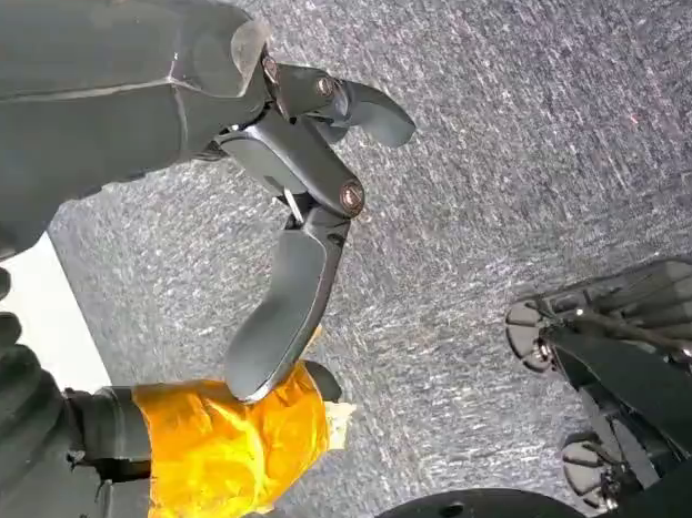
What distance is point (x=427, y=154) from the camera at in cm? approx. 47.4 cm
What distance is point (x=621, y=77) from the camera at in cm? approx. 38.4 cm
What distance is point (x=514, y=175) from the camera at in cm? approx. 43.8 cm
